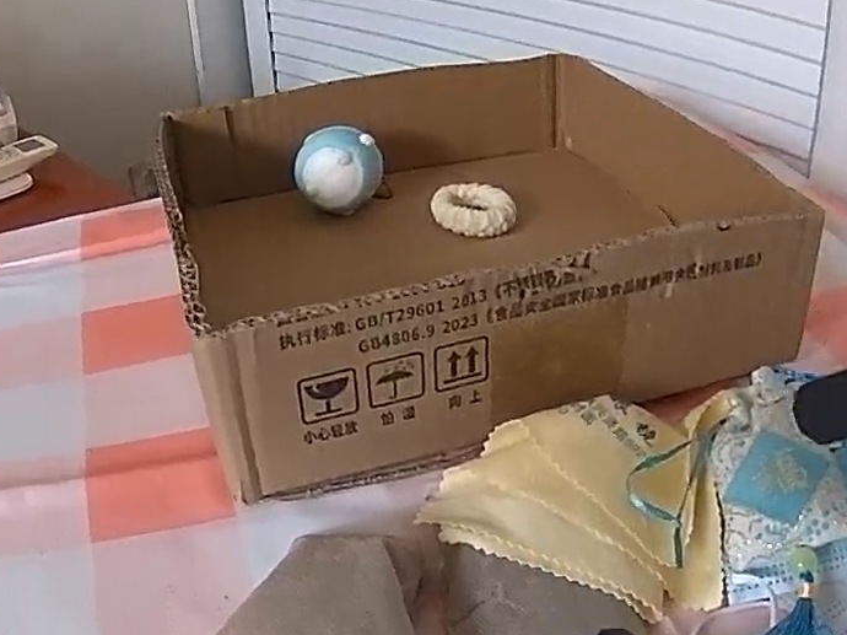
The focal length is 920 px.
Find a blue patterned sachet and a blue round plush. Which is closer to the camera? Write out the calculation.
Blue patterned sachet: pixel (783, 486), depth ~ 25.8 cm
Blue round plush: pixel (338, 170), depth ~ 45.4 cm
Compare the depths: 25.8 < 45.4
Closer: blue patterned sachet
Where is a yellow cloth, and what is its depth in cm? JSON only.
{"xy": [568, 505], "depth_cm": 28.6}
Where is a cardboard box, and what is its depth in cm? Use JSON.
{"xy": [544, 358], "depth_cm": 31.8}
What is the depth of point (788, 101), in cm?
54.5
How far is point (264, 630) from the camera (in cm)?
25.0
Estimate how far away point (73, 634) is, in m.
0.292
